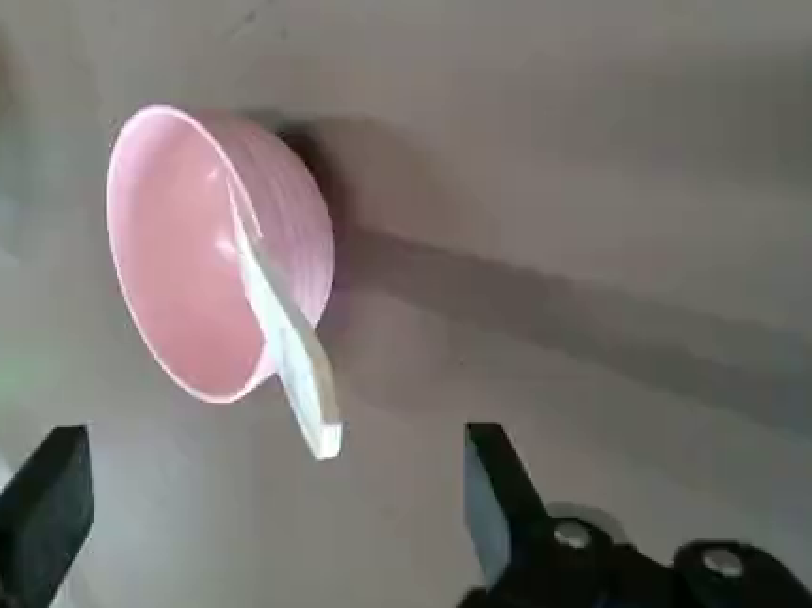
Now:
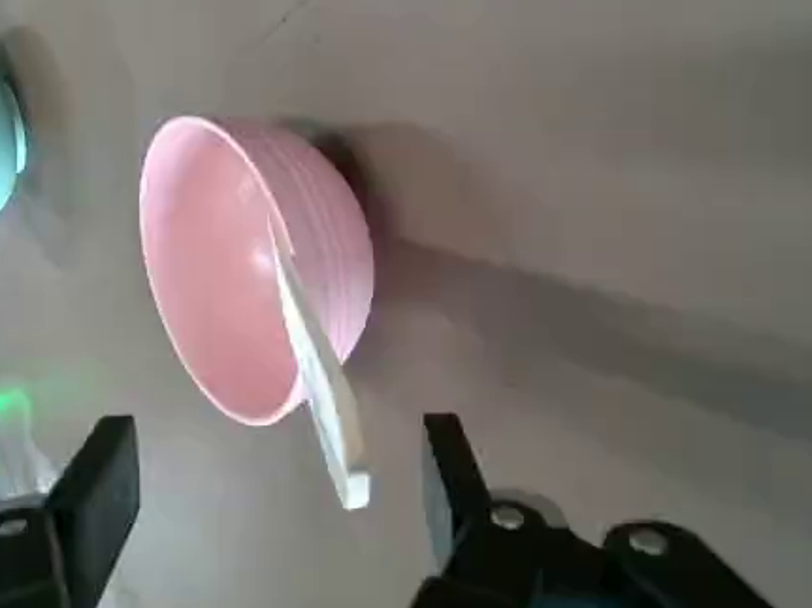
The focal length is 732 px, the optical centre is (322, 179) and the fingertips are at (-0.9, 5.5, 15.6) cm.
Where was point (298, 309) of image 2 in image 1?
[269, 286]
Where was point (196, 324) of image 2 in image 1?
[161, 307]
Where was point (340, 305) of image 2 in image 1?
[304, 286]
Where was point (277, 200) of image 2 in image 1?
[247, 186]
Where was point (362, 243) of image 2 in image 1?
[325, 230]
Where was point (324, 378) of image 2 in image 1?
[298, 347]
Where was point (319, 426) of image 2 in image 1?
[290, 393]
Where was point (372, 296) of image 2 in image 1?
[332, 280]
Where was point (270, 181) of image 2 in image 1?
[240, 169]
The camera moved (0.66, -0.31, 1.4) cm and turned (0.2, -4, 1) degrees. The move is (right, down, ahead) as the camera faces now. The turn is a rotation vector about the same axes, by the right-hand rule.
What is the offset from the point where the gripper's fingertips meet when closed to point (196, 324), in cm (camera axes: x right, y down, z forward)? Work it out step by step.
In image 1: (161, 307)
Lens distortion: small
Corrected for the turn = (161, 307) rotated by (-0.2, 4, -1) degrees = (216, 310)
Shift in x = 216 − 196 = 20 px
Pixels from centre = 216 − 322 = -106 px
Depth = (focal length × move right − pixels from centre × move ahead) / shift = (732 × 0.66 − (-106) × 1.4) / 20 = (483.12 − (-148.4)) / 20 = 631.52 / 20 = 31.6 cm
Right of the camera = (x − centre x) × depth / focal length = (196 − 322) × 31.6 / 732 = -5.4 cm
Down from the camera = (y − centre y) × depth / focal length = (324 − 179) × 31.6 / 732 = 6.3 cm
From the fingertips = (right, down, depth) − fingertips = (-5.4, 6.3, 31.6) − (-0.9, 5.5, 15.6) = (-4.5, 0.8, 16.0) cm
If I closed now, would that point be between the fingertips? no
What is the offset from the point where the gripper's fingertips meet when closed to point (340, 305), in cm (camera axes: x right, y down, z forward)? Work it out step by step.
In image 1: (304, 286)
Lens distortion: small
Corrected for the turn = (304, 286) rotated by (-0.2, 4, -1) degrees = (357, 289)
Shift in x = 357 − 340 = 17 px
Pixels from centre = 357 − 322 = 35 px
Depth = (focal length × move right − pixels from centre × move ahead) / shift = (732 × 0.66 − 35 × 1.4) / 17 = (483.12 − 49) / 17 = 434.12 / 17 = 25.5 cm
Right of the camera = (x − centre x) × depth / focal length = (340 − 322) × 25.5 / 732 = 0.6 cm
Down from the camera = (y − centre y) × depth / focal length = (305 − 179) × 25.5 / 732 = 4.4 cm
From the fingertips = (right, down, depth) − fingertips = (0.6, 4.4, 25.5) − (-0.9, 5.5, 15.6) = (1.5, -1.1, 9.9) cm
If I closed now, would that point be between the fingertips? no
